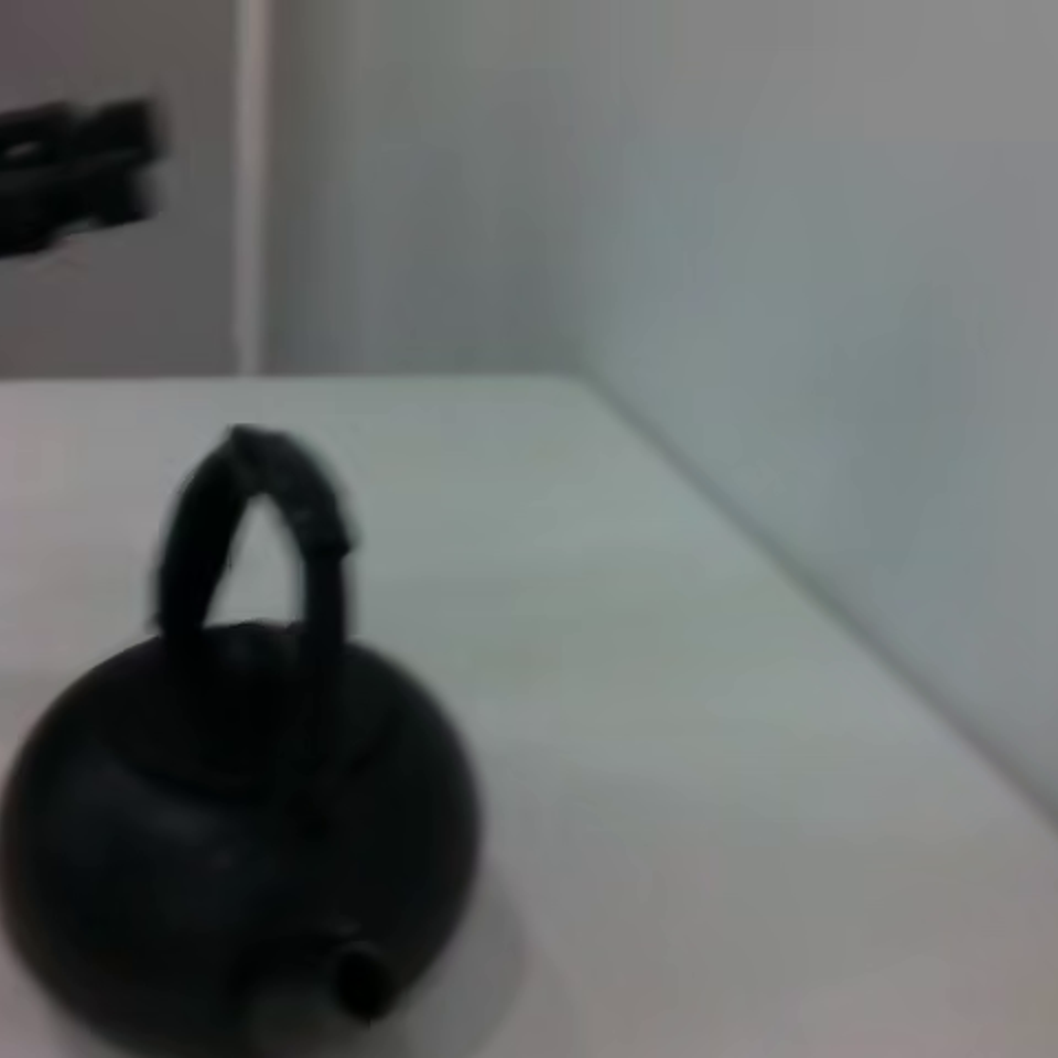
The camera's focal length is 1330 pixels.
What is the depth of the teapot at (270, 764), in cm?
33.6
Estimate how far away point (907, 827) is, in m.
0.464
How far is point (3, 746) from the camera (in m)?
0.441
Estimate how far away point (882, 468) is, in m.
0.573
